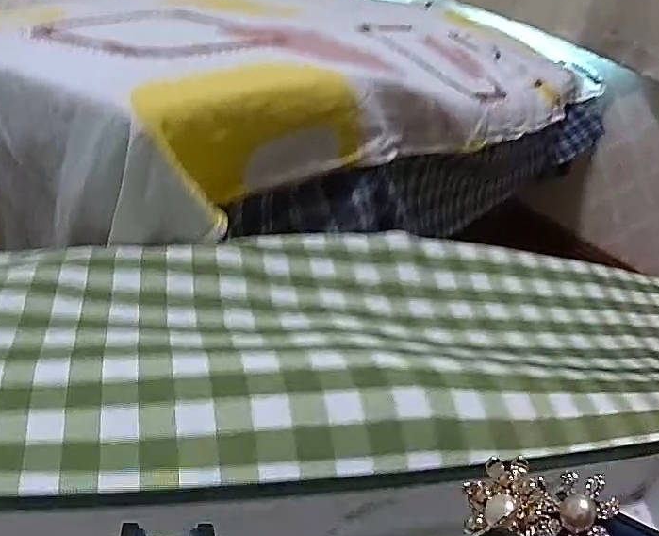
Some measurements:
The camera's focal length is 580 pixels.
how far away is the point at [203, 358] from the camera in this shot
228 mm

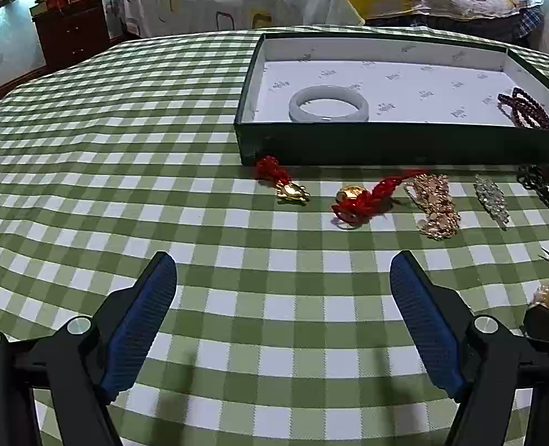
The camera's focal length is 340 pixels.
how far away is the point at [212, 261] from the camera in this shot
177 mm

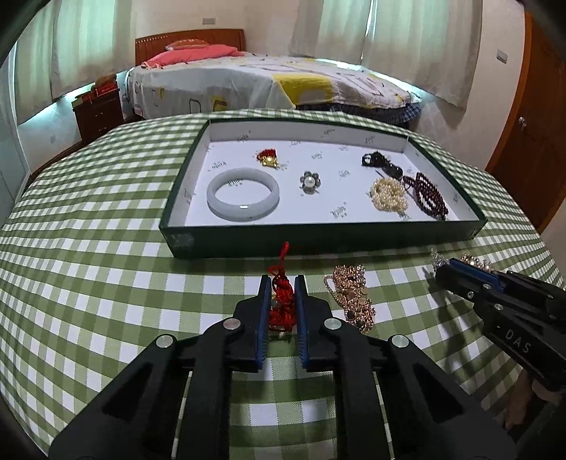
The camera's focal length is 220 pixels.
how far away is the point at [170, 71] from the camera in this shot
721 mm

